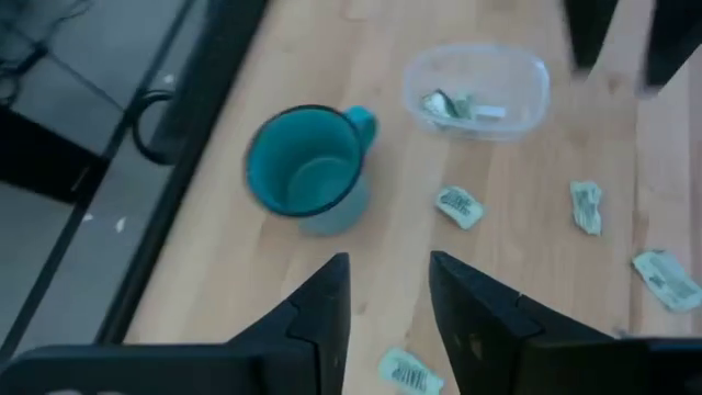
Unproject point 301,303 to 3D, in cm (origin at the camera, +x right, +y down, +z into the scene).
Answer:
(-1.1, 2.1, 7.2)

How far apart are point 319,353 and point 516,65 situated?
43.3 cm

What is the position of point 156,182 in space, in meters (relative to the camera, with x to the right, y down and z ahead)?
(-0.818, -0.077, 1.460)

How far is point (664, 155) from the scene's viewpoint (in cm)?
36.3

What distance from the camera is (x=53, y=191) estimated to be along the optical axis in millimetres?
1384

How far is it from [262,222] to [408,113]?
21.7 centimetres

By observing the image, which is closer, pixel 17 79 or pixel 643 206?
pixel 643 206

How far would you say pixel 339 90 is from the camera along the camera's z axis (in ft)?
1.505

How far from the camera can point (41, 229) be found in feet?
4.838

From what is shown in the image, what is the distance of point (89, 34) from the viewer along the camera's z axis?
73.94 inches

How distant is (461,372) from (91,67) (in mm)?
2292

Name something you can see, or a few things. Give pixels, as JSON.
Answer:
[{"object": "clear bin", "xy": [474, 91]}]

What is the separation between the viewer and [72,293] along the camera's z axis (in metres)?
1.346

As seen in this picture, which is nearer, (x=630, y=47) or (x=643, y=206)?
(x=643, y=206)

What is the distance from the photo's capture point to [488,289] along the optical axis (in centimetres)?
7.8

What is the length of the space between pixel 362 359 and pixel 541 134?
0.307 m

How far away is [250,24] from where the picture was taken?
20.14 inches

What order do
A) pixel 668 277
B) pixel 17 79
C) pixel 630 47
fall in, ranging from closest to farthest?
pixel 668 277 → pixel 630 47 → pixel 17 79
